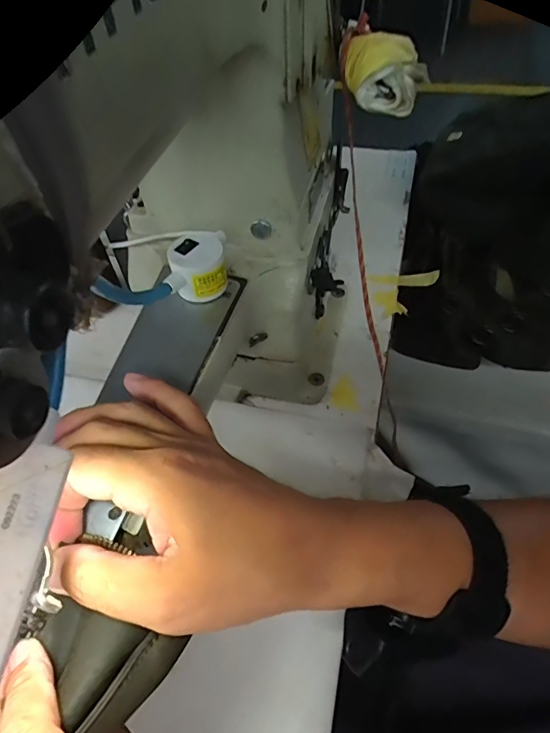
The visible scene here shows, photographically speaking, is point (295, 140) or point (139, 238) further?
point (139, 238)

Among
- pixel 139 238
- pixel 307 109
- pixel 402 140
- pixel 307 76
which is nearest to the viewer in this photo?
pixel 307 76

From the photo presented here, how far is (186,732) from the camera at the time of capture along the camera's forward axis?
0.933 feet

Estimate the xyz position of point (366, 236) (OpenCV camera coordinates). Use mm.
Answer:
(115, -163, 585)

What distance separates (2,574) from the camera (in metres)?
0.113

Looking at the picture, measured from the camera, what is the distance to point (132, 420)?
0.773ft

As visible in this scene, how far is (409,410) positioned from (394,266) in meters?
0.246

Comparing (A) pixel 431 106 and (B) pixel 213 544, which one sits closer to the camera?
(B) pixel 213 544

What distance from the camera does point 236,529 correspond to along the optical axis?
0.185 m

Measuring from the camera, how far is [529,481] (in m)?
0.738

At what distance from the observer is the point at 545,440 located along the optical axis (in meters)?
0.653

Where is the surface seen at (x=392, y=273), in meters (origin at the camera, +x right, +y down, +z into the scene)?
(0.141, -0.111, 0.558)

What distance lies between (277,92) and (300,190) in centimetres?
6.9

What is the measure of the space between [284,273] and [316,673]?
0.899 feet

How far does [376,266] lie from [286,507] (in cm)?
42.8

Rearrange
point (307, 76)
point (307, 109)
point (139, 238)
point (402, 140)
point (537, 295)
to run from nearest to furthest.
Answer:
1. point (307, 76)
2. point (307, 109)
3. point (139, 238)
4. point (537, 295)
5. point (402, 140)

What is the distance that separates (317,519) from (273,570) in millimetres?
29

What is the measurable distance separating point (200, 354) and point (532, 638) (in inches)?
9.75

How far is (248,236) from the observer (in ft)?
1.096

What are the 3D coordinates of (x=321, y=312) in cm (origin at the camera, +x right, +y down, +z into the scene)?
(4.6, -5.3, 46.1)

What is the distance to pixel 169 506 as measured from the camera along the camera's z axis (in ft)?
0.613

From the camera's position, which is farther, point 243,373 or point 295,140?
point 243,373

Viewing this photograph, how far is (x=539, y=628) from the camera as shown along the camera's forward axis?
0.253 meters
